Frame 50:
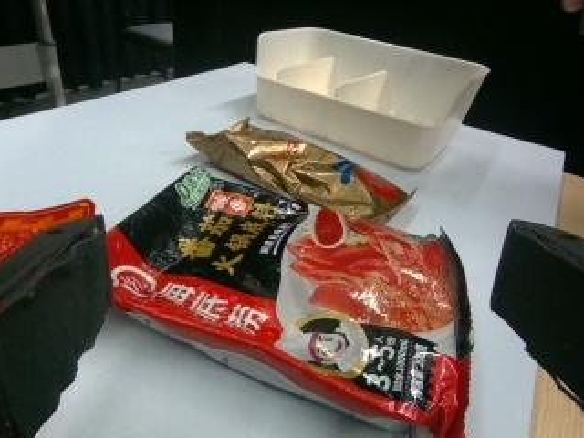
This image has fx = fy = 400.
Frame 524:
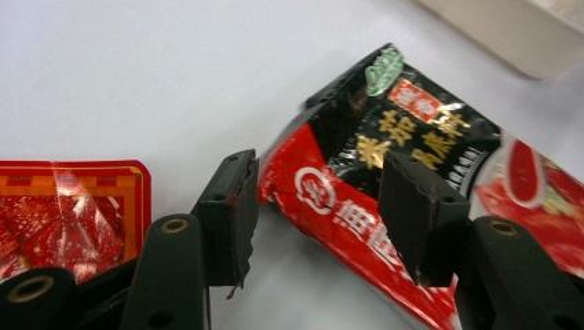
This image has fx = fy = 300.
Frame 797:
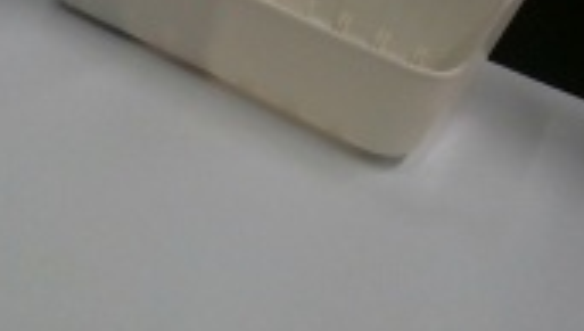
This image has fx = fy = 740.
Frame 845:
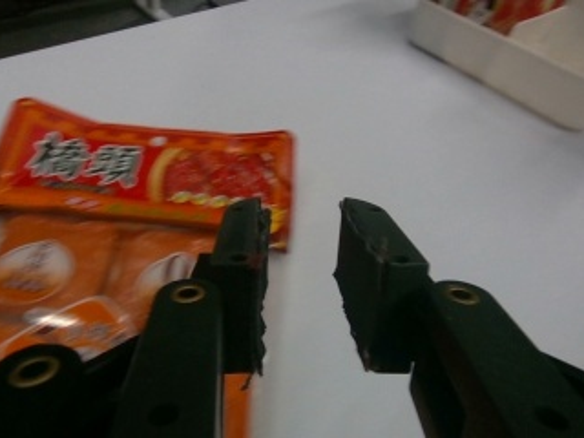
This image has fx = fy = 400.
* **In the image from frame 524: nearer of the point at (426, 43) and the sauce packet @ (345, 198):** The sauce packet @ (345, 198).
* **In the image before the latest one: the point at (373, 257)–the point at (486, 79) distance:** 242 millimeters.
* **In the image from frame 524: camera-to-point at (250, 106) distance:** 197 millimeters.
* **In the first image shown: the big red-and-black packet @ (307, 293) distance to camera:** 206 millimeters.
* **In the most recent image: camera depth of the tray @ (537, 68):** 385 millimeters.
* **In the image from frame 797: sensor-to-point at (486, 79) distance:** 502 millimeters.
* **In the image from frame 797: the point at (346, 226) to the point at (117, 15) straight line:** 168 millimeters.
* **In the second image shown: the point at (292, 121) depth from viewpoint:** 179 millimeters.
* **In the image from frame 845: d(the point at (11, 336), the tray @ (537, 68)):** 456 millimeters.
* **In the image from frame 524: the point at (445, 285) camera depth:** 78 millimeters.
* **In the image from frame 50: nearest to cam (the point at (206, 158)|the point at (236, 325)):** The point at (236, 325).
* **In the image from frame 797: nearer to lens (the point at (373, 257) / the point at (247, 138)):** The point at (373, 257).
